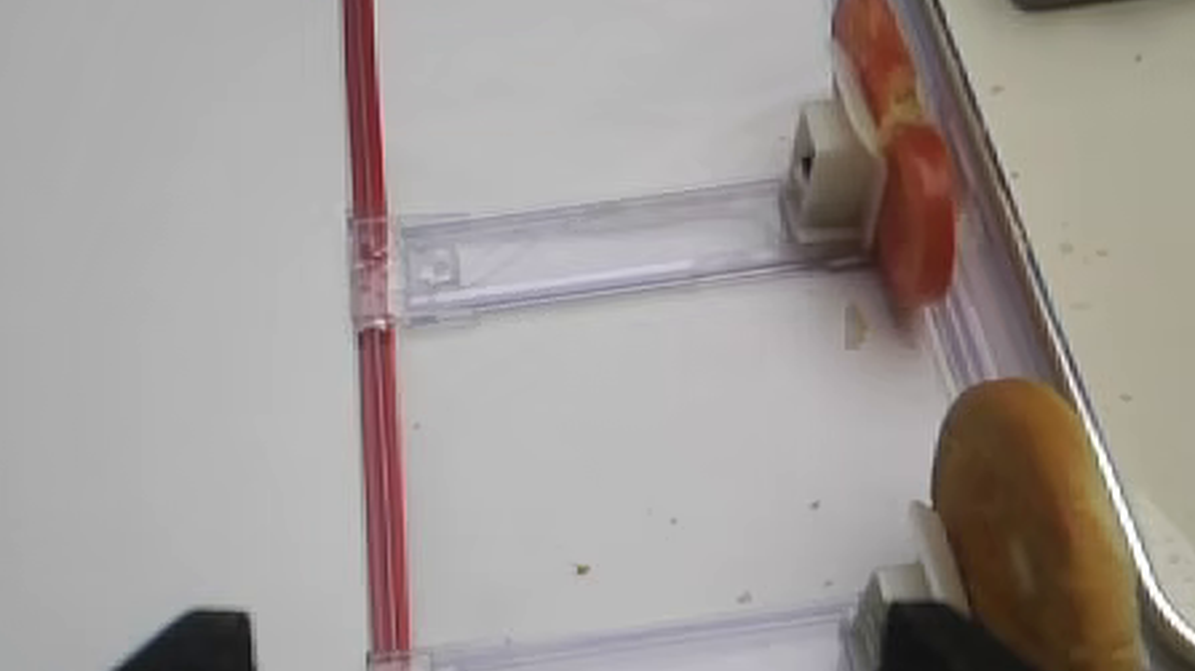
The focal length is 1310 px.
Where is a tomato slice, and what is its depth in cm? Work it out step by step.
Position in the image: (920, 201)
Edge pixels: (915, 124), (915, 308)
Size in pixels = 308 − 124 = 184 px
Real size ≈ 4.8 cm
Distance = focal length × real size / size in pixels = 1310 × 4.8 / 184 = 34.2 cm
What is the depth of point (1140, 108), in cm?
40.9
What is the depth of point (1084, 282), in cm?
37.9
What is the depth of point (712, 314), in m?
0.384
